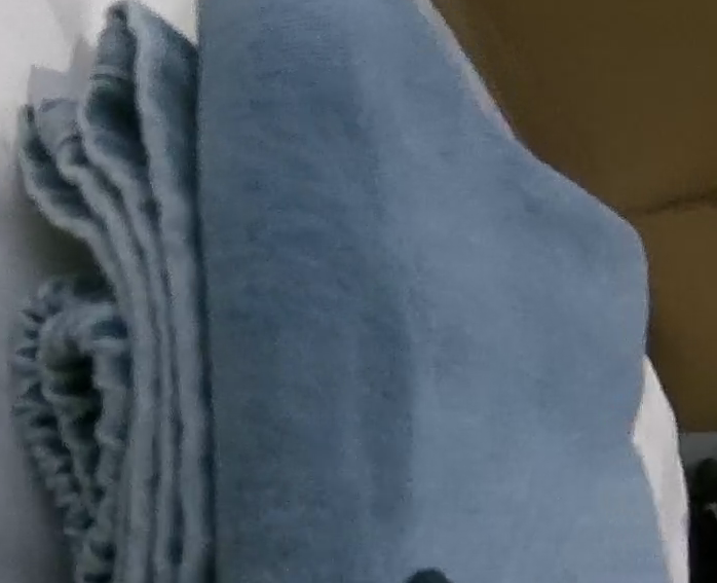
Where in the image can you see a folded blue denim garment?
(365, 325)

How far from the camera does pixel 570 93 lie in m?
0.375

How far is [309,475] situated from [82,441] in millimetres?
43

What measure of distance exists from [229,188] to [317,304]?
2.4 cm

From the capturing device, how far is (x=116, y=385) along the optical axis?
0.120m

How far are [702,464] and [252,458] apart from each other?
0.512 meters

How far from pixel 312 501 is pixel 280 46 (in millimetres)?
77

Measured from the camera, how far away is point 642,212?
0.410 meters

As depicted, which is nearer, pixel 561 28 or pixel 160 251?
pixel 160 251

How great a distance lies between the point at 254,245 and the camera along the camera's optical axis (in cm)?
11.9

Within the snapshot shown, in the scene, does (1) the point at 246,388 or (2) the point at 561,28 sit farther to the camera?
(2) the point at 561,28

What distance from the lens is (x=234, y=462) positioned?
4.35 inches

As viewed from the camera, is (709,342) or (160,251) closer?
(160,251)

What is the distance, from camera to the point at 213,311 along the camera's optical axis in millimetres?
117

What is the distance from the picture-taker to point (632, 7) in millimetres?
332

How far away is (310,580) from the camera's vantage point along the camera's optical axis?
0.107 m

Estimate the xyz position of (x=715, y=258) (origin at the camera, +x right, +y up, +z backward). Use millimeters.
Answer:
(210, 24, -410)

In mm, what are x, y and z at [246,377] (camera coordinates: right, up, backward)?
(-17, -13, -114)
